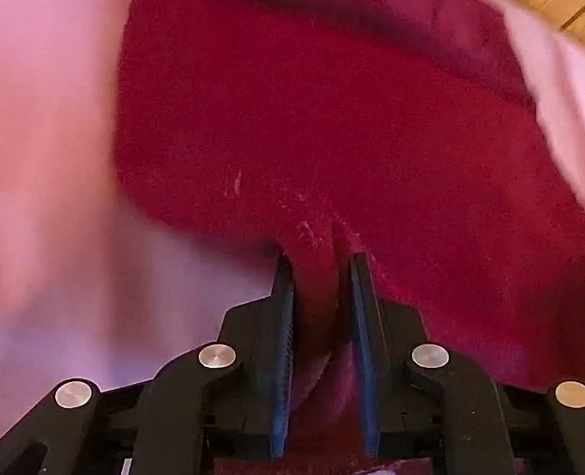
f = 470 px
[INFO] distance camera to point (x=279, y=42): 264 mm.
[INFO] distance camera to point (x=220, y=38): 238 mm.
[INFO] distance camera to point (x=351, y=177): 249 mm.
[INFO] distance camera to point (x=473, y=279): 255 mm.
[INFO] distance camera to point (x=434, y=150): 297 mm.
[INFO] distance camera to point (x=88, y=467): 63 mm.
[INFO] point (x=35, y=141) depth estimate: 169 mm.
